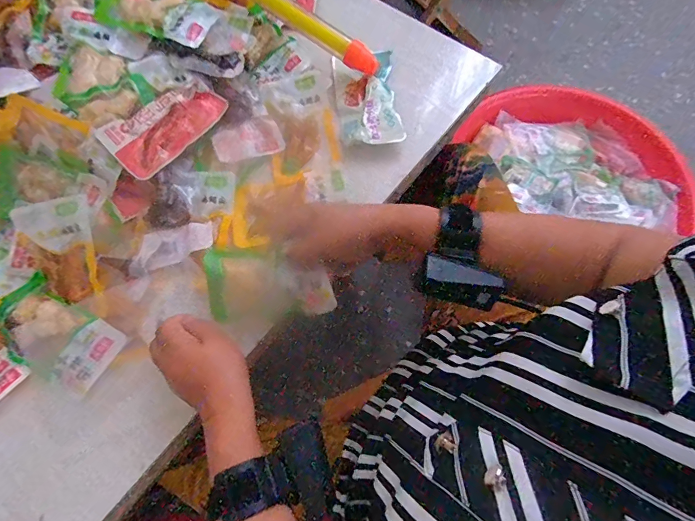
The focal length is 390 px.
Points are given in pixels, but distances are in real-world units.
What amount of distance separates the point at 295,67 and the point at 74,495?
0.518 metres

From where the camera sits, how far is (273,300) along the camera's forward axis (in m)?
0.367

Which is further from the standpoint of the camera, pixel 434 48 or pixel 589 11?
pixel 589 11

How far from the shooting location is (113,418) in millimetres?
383

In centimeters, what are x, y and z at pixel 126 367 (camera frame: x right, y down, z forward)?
(-22.0, 10.6, 39.1)

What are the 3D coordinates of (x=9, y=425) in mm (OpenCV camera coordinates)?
(-323, 158, 376)

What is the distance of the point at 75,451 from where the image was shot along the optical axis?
1.226 feet

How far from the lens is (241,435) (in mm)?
317

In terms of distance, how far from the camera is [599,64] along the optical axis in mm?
1122

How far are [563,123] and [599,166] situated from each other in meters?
0.127

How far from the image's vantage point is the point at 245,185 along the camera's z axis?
1.525 ft

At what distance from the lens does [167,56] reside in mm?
488

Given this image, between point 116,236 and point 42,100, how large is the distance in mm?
185

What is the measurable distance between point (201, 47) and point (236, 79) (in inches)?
2.27

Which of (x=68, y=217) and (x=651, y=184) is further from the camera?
(x=651, y=184)

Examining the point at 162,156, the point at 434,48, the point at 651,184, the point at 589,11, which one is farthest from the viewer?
the point at 589,11

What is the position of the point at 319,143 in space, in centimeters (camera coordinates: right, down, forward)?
(-3.4, -14.4, 48.4)

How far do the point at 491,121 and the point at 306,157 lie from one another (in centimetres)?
59.5

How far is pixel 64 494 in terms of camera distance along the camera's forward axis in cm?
36.3

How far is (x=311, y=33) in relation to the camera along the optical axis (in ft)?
1.672

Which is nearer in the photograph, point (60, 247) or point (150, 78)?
point (60, 247)

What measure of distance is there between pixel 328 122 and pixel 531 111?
0.623 metres

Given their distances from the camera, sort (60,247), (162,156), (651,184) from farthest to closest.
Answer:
1. (651,184)
2. (162,156)
3. (60,247)
